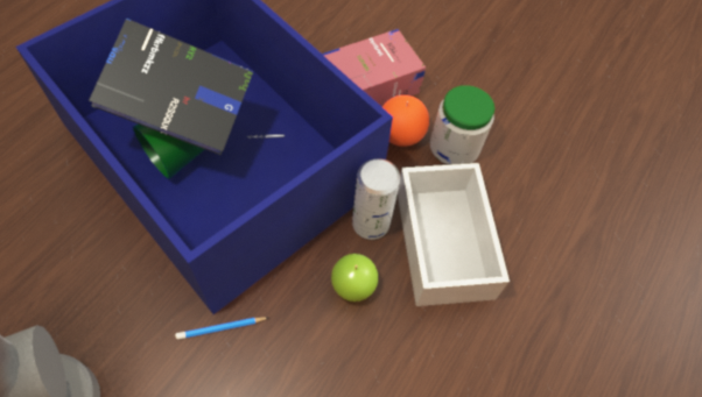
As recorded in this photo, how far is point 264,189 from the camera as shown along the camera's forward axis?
0.854 m

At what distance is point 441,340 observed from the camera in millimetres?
759

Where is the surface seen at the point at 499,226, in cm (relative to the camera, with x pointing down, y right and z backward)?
(4.0, 21.5, -84.5)

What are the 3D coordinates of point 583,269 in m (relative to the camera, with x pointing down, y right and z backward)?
(0.099, 0.324, -0.818)

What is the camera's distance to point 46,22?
1000 millimetres

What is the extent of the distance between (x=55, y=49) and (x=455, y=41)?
0.639 metres

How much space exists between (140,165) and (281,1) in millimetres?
410

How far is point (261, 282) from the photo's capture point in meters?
0.786

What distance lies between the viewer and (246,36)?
903 mm

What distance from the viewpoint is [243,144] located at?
35.04 inches

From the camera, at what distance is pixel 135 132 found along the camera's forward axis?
832 mm

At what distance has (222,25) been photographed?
0.953m

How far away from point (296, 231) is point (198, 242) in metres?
0.148

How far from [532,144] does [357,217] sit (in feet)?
1.072

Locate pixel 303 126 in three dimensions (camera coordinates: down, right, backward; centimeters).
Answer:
(-11.4, -7.4, -91.3)

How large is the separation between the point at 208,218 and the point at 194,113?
0.158m

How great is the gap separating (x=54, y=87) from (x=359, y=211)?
0.414 m

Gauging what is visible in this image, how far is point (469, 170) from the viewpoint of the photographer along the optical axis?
819mm
